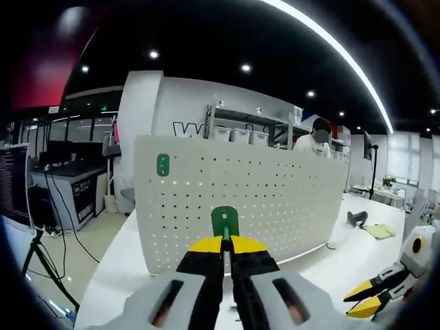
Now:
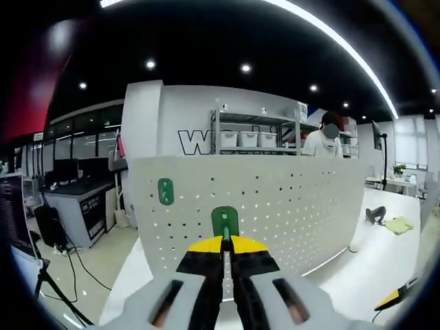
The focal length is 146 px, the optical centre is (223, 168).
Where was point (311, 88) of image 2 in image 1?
[309, 94]
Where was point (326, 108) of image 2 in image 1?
[321, 115]
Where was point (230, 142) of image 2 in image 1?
[223, 138]
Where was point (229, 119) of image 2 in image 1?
[224, 116]
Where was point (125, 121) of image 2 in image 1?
[123, 108]
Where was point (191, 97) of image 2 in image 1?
[189, 90]
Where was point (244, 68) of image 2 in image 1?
[244, 67]
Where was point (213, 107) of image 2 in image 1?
[210, 102]
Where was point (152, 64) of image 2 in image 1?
[155, 54]
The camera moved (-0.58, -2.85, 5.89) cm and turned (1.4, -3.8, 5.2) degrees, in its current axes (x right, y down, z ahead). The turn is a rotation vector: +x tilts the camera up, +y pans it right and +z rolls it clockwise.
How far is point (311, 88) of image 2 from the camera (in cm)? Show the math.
In image 1: (309, 94)
Lens distortion: too large to triangulate
Estimated depth ≈ 269.9 cm
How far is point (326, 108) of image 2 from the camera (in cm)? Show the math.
In image 1: (321, 115)
Lens distortion: too large to triangulate
Estimated depth ≈ 345.2 cm
